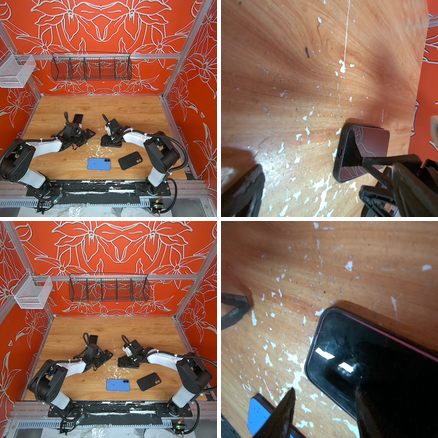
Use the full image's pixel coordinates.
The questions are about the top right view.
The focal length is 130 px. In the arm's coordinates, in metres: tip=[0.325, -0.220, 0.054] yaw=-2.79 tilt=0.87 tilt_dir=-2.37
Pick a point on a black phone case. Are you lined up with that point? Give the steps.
Black phone case: pixel (340, 157)
Spot straight below the gripper: (292, 150)
Error right in the image ≈ 0.066 m
Error up in the image ≈ -0.035 m
Image right, in the arm's axes = (cos(yaw), sin(yaw)) = (cos(-2.79), sin(-2.79)) = (-0.939, -0.344)
Image up, in the arm's axes = (-sin(yaw), cos(yaw)) = (0.344, -0.939)
Move = error right × image right + error up × image up = 0.066 × (-0.939, -0.344) + (-0.035) × (0.344, -0.939) = (-0.074, 0.010) m
Goal = tip + move = (0.325, -0.220) + (-0.074, 0.010) = (0.251, -0.210) m
Distance to move = √((-0.074)² + 0.010²) = 0.075 m
Lined up (within 0.02 m)? 0.075 ≥ 0.02, so no
